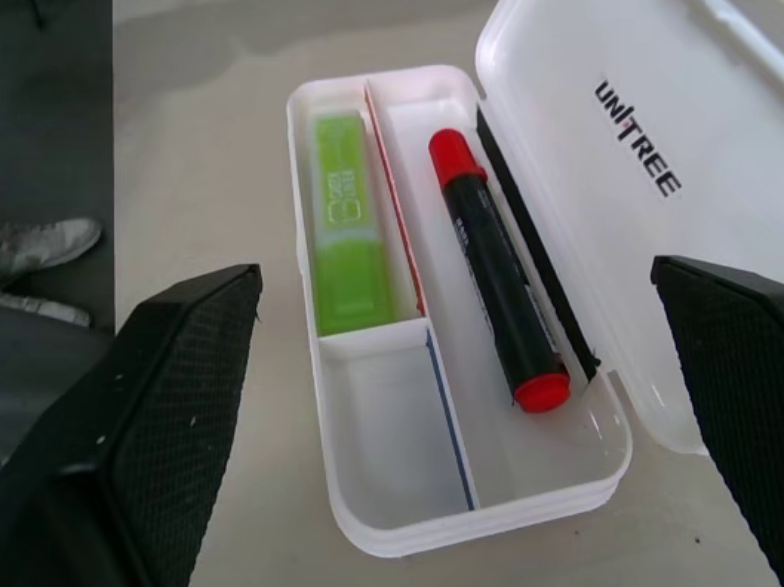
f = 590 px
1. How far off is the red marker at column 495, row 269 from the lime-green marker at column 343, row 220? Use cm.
6.2
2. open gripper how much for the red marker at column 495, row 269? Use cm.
1.7
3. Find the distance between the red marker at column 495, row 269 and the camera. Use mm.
203
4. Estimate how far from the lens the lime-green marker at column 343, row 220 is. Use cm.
22.4
